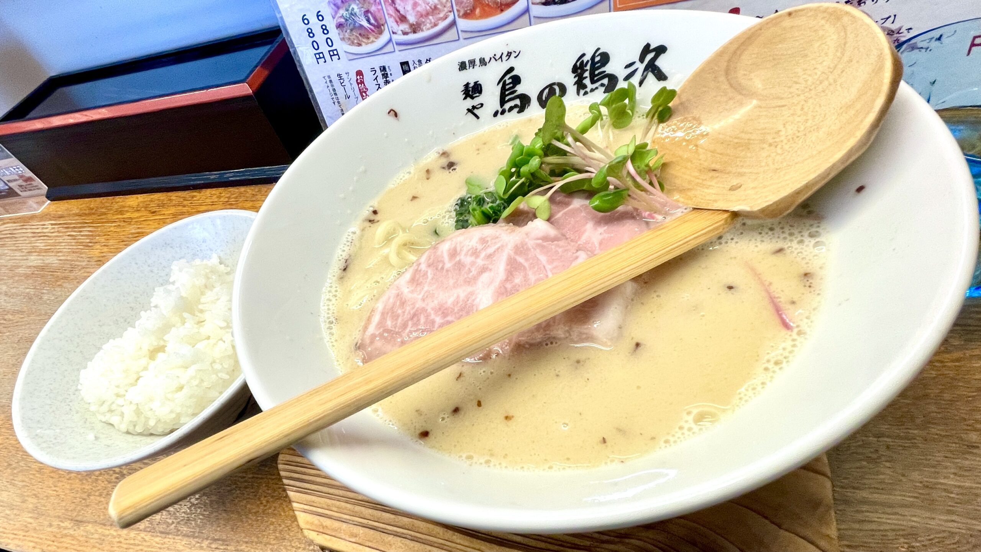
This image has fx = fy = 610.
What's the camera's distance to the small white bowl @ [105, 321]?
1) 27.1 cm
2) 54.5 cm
1) 27.1 cm
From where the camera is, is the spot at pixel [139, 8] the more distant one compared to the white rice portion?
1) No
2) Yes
2) Yes
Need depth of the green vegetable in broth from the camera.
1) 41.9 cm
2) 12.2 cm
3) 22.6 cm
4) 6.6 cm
3) 22.6 cm
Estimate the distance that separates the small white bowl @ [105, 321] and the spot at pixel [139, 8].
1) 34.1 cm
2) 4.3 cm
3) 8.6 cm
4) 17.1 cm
4) 17.1 cm
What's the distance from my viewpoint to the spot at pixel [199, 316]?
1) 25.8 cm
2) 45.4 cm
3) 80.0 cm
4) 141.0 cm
1) 25.8 cm
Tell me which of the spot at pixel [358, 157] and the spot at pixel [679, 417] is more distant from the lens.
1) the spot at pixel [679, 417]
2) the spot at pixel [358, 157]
2) the spot at pixel [358, 157]
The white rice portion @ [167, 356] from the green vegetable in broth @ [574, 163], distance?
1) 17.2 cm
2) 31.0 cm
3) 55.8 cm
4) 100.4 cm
1) 17.2 cm
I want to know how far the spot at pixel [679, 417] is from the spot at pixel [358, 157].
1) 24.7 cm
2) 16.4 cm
2) 16.4 cm
